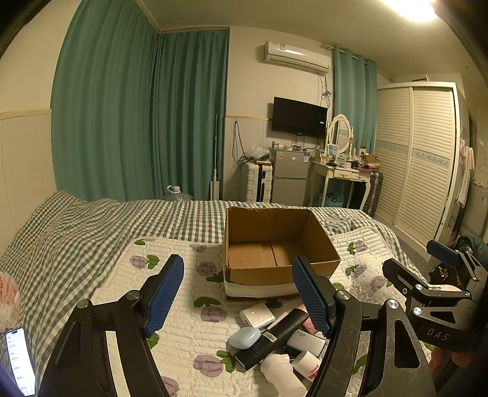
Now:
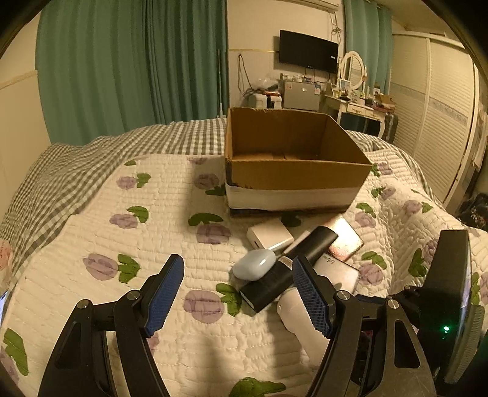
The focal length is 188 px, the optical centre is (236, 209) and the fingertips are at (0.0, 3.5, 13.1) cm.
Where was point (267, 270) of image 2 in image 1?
[254, 342]
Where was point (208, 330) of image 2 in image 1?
[212, 382]
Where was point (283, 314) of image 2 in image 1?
[265, 371]
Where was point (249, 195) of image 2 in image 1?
[242, 289]
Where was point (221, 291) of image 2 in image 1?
[220, 356]
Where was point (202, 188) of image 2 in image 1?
[203, 275]
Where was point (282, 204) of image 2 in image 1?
[267, 294]
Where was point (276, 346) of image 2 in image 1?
[261, 392]
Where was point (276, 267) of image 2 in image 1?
[261, 340]
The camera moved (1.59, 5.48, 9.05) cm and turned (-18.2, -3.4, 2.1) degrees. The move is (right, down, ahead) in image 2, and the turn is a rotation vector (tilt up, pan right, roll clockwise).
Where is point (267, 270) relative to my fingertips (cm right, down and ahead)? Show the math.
Match in image 1: (254, 342)
Lens distortion: too large to triangulate
Depth by eye ≈ 21.4 cm
Right of the camera ≈ 3.7 cm
Down from the camera ≈ 7.3 cm
Offset = (right, down, depth) - fingertips = (3.7, 7.3, 21.4) - (0.0, 3.5, 13.1) = (3.7, 3.8, 8.3) cm
Between the fingers? no
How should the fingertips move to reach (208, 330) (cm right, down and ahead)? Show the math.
Match in image 1: (212, 382)
Lens distortion: too large to triangulate
Depth by eye ≈ 16.8 cm
Right of the camera ≈ -3.0 cm
Down from the camera ≈ 12.9 cm
Offset = (right, down, depth) - fingertips = (-3.0, 12.9, 16.8) - (0.0, 3.5, 13.1) = (-3.0, 9.4, 3.7) cm
Between the fingers? no
